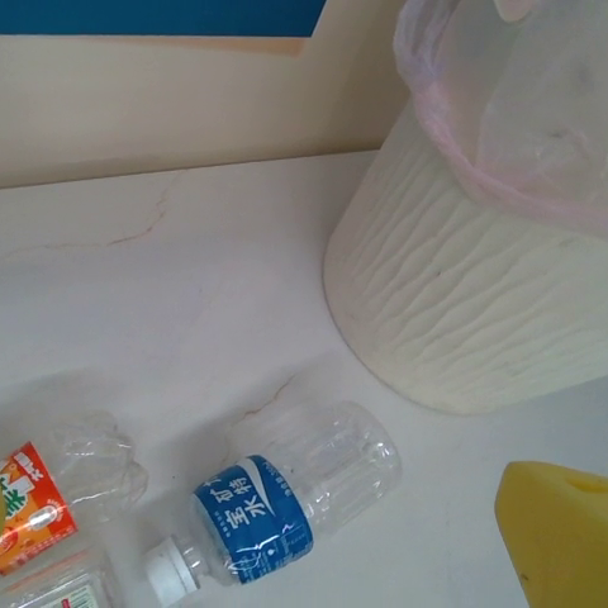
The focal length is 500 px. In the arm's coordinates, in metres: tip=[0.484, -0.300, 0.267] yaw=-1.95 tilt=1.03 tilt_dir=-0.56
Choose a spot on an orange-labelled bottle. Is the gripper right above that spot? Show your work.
Orange-labelled bottle: at (57, 488)
Going straight down, the gripper lands at: (133, 571)
Gap right in the image ≈ -0.047 m
Gap up in the image ≈ 0.034 m
Image right, in the arm's axes = (cos(yaw), sin(yaw)) = (cos(-1.95), sin(-1.95)) = (-0.370, -0.929)
Image up, in the arm's axes = (-sin(yaw), cos(yaw)) = (0.929, -0.370)
Move = gap right × image right + gap up × image up = -0.047 × (-0.370, -0.929) + 0.034 × (0.929, -0.370) = (0.049, 0.031) m
Target = tip + move = (0.484, -0.300) + (0.049, 0.031) = (0.533, -0.269) m
Length of the move = √(0.049² + 0.031²) = 0.058 m
Lined up (within 0.02 m)? 0.058 ≥ 0.02, so no
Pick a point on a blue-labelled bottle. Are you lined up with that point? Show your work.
Blue-labelled bottle: at (272, 507)
Going straight down, the gripper lands at: (133, 571)
Gap right in the image ≈ 0.070 m
Gap up in the image ≈ 0.030 m
Image right, in the arm's axes = (cos(yaw), sin(yaw)) = (cos(-1.95), sin(-1.95)) = (-0.370, -0.929)
Image up, in the arm's axes = (-sin(yaw), cos(yaw)) = (0.929, -0.370)
Move = gap right × image right + gap up × image up = 0.070 × (-0.370, -0.929) + 0.030 × (0.929, -0.370) = (0.002, -0.076) m
Target = tip + move = (0.484, -0.300) + (0.002, -0.076) = (0.486, -0.376) m
Length of the move = √(0.002² + (-0.076)²) = 0.076 m
Lined up (within 0.02 m)? 0.076 ≥ 0.02, so no
